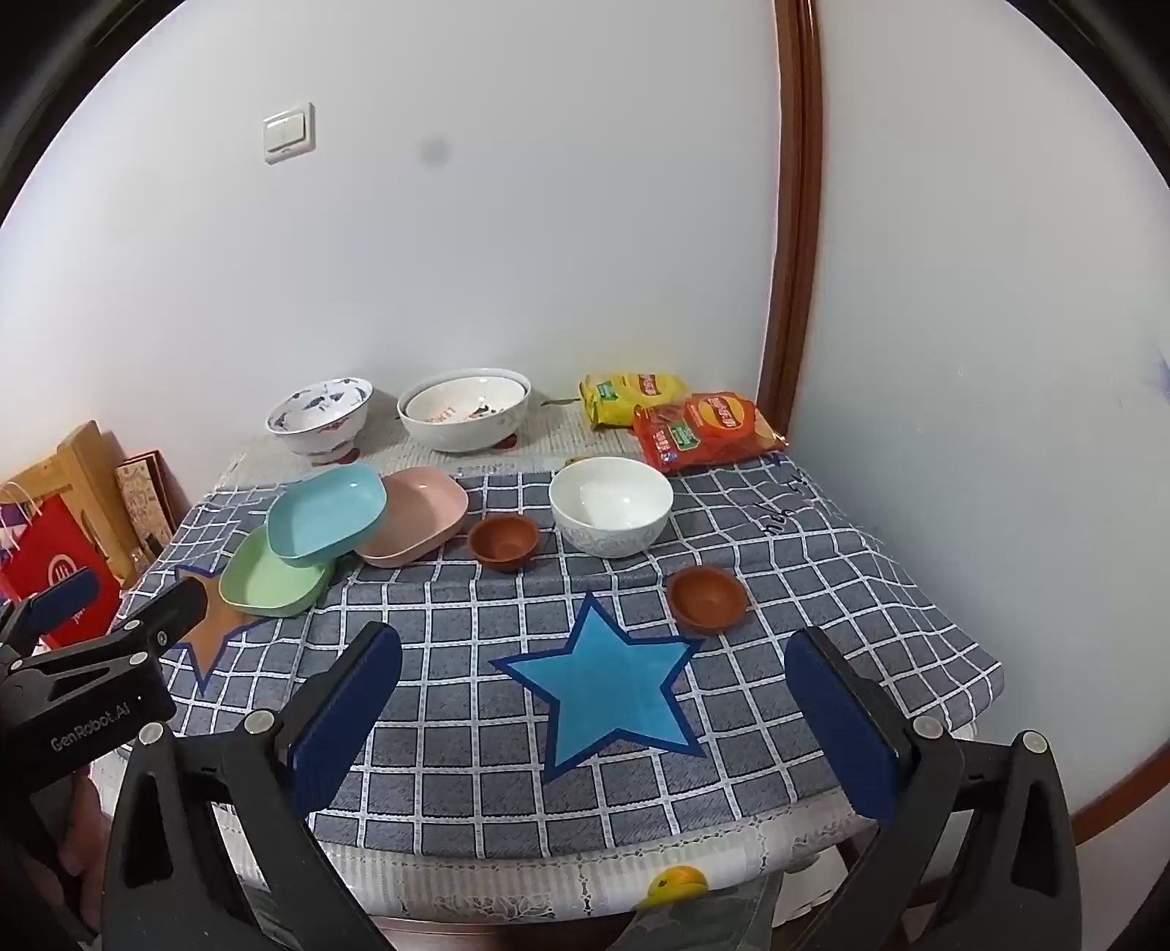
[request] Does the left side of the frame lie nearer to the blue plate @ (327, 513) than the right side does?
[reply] Yes.
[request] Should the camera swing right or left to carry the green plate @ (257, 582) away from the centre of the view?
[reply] Right.
